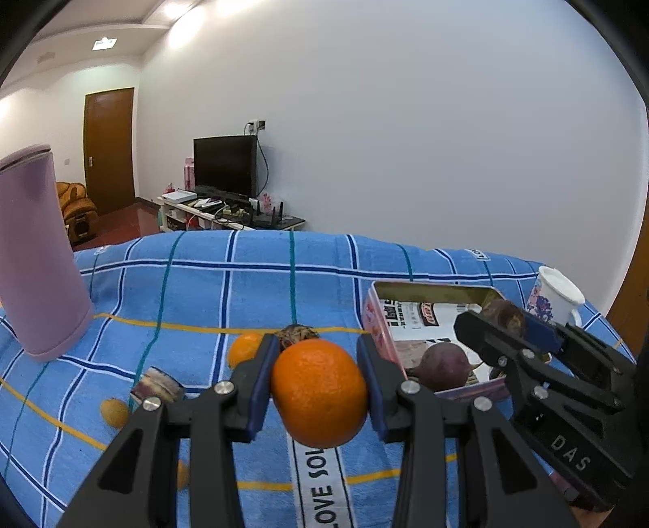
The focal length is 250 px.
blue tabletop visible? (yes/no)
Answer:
yes
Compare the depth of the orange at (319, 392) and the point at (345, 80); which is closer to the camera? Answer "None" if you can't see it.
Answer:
the orange at (319, 392)
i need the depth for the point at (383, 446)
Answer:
0.16m
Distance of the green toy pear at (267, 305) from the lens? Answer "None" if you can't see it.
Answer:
None
